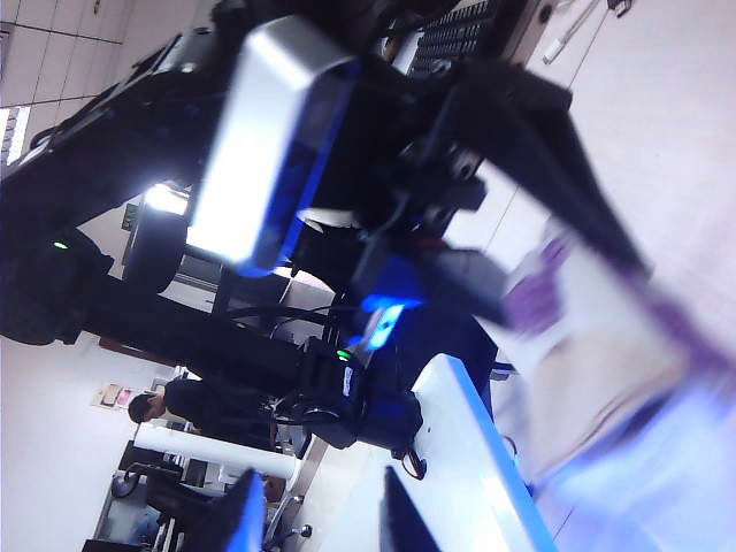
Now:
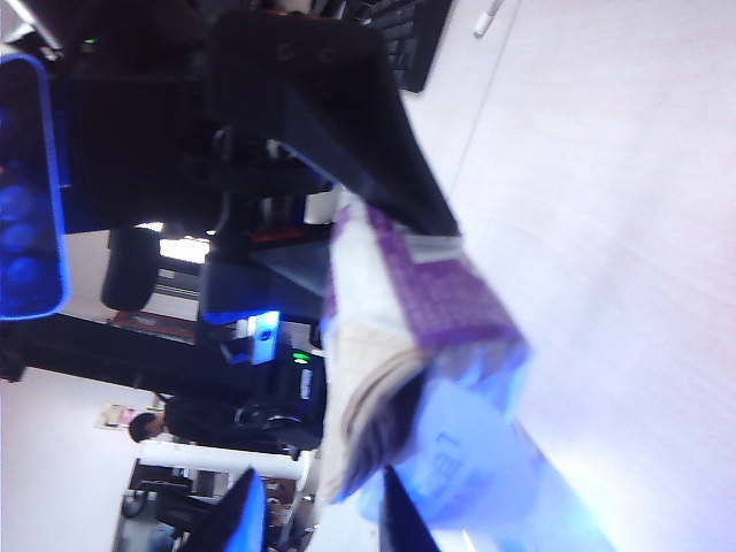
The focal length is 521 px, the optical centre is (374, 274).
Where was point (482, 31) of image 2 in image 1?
[551, 57]
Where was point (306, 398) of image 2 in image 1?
[347, 395]
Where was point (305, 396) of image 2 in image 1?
[346, 393]
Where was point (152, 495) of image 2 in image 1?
[143, 478]
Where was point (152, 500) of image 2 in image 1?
[143, 484]
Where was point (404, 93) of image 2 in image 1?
hidden
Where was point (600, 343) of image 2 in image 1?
hidden
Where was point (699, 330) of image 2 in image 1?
out of view
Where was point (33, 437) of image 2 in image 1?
[31, 408]
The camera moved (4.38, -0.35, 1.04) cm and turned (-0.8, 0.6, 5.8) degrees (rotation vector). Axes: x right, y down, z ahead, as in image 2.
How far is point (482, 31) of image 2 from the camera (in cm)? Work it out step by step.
Match in image 1: (551, 57)
Lens distortion: small
With the camera's turn undone = (551, 57) rotated by (0.8, -0.6, -5.8) degrees = (523, 33)
Shift in x = 523 − 482 = 41 px
Pixels from centre = 523 − 374 = 149 px
Depth = (focal length × move right − pixels from centre × move ahead) / shift = (521 × 4.38 − 149 × 1.04) / 41 = (2281.98 − 154.96) / 41 = 2127.02 / 41 = 51.9 cm
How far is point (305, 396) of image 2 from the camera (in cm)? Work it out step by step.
Match in image 1: (346, 393)
Lens distortion: small
With the camera's turn undone = (346, 393) rotated by (0.8, -0.6, -5.8) degrees = (352, 388)
Shift in x = 352 − 305 = 47 px
Pixels from centre = 352 − 374 = -22 px
Depth = (focal length × move right − pixels from centre × move ahead) / shift = (521 × 4.38 − (-22) × 1.04) / 47 = (2281.98 − (-22.88)) / 47 = 2304.86 / 47 = 49.0 cm
